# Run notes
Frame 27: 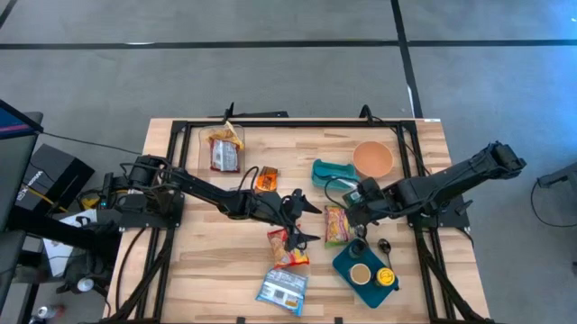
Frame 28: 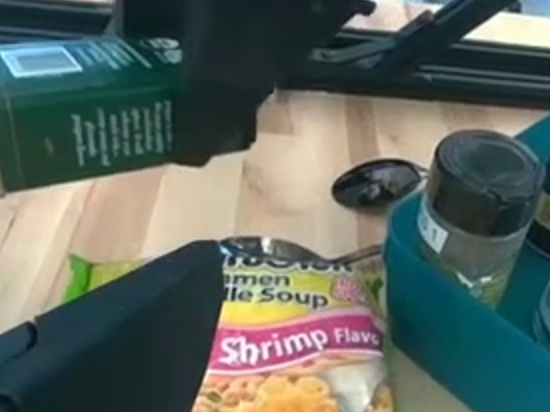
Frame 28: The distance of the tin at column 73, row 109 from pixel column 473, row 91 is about 34.8cm.
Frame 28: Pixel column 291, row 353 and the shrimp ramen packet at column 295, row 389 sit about 1.4cm from each other.
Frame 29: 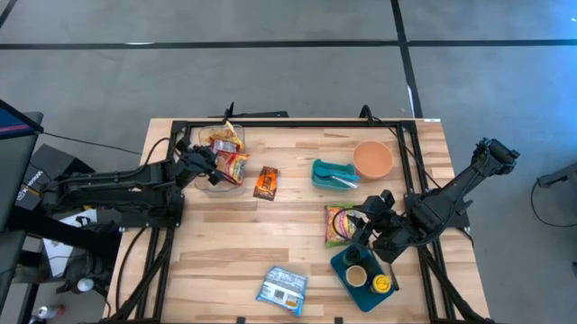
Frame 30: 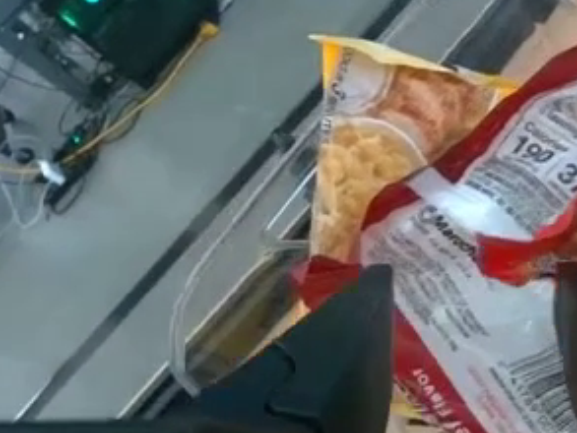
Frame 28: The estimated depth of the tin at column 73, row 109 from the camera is 20.1cm.
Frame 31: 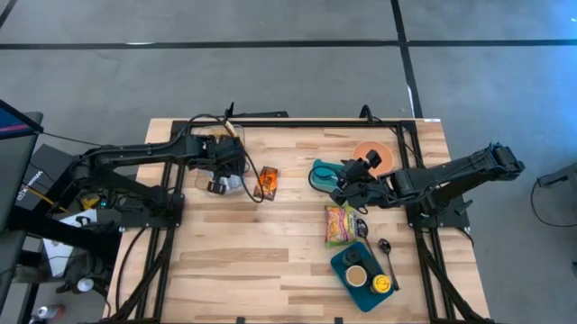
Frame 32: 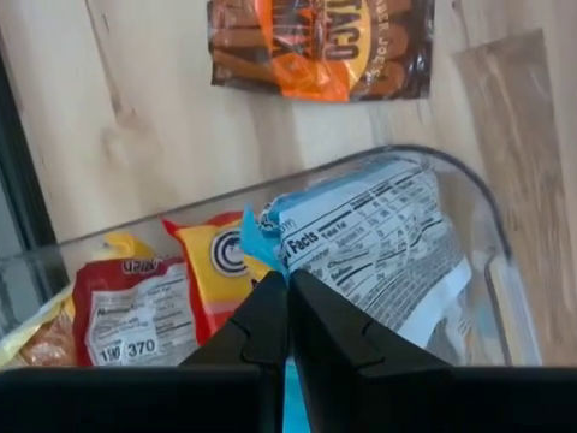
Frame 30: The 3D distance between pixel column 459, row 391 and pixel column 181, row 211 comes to 213.8cm.
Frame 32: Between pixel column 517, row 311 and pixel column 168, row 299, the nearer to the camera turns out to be pixel column 168, row 299.
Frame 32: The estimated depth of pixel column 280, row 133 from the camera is 24.8cm.
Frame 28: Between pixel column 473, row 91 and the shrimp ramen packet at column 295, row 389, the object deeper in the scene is pixel column 473, row 91.
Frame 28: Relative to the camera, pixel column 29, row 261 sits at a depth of 34.5cm.
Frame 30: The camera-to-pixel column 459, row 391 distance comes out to 16.7cm.
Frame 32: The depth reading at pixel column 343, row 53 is 22.4cm.
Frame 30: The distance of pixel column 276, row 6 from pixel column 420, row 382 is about 258.6cm.
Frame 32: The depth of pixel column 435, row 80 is 21.9cm.
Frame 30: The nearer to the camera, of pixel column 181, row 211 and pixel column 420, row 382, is pixel column 420, row 382.
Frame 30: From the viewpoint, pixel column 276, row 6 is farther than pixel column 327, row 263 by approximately 243.2cm.
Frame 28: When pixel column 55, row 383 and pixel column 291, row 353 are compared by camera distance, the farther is pixel column 291, row 353.
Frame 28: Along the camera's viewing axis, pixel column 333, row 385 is 24.9cm out.
